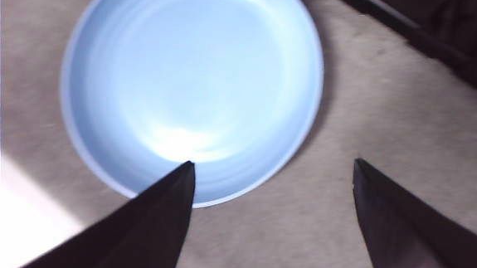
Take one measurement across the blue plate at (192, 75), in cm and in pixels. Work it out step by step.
Real size ≈ 20.5 cm
Edges: (64, 56), (321, 98)
Size in pixels = √((321 - 64)² + (98 - 56)²) = 260 px
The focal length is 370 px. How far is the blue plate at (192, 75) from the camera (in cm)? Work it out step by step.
Distance from the camera = focal length · real size / size in pixels = 370 · 20.5 / 260 = 29.2 cm
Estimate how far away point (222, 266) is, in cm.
28.7
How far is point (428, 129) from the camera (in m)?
0.29
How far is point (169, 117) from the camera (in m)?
0.31
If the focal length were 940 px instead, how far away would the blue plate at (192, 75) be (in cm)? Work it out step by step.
Distance from the camera = focal length · real size / size in pixels = 940 · 20.5 / 260 = 74.1 cm
